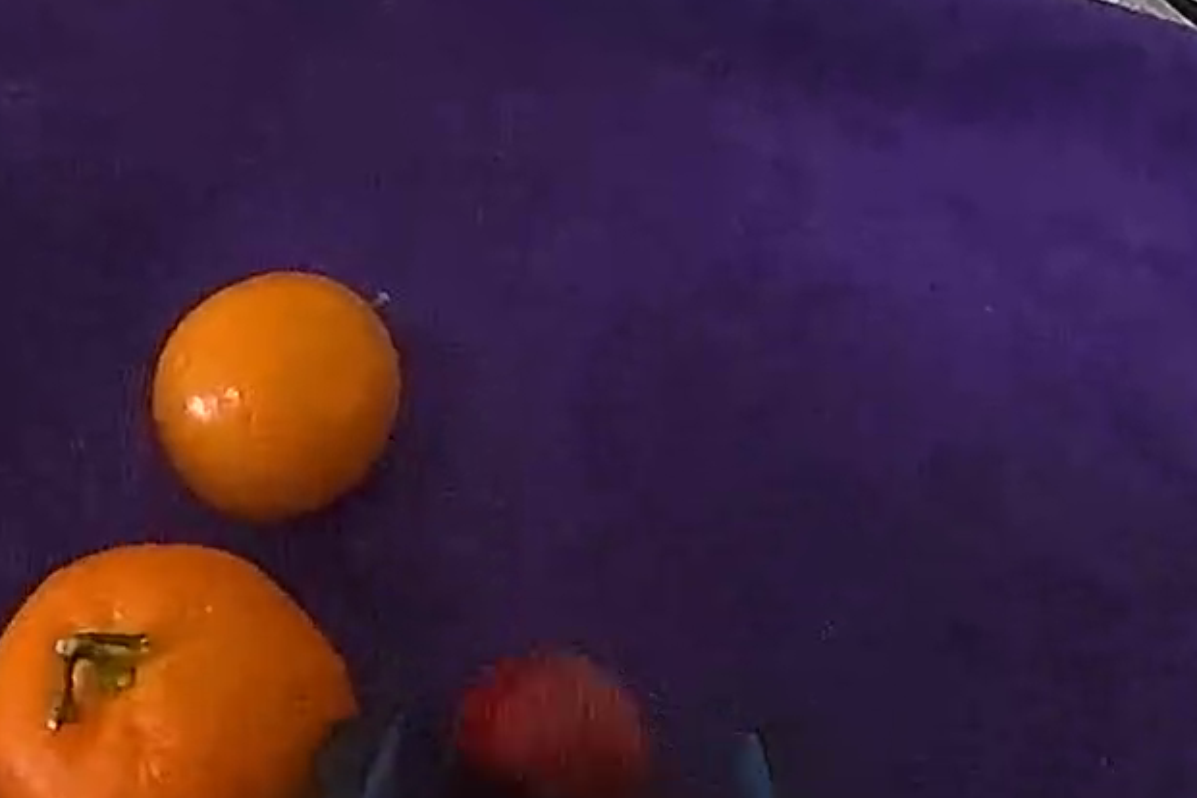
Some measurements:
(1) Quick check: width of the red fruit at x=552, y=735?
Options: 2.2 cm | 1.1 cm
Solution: 2.2 cm
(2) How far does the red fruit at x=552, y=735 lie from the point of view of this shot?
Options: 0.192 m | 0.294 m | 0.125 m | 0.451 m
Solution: 0.125 m
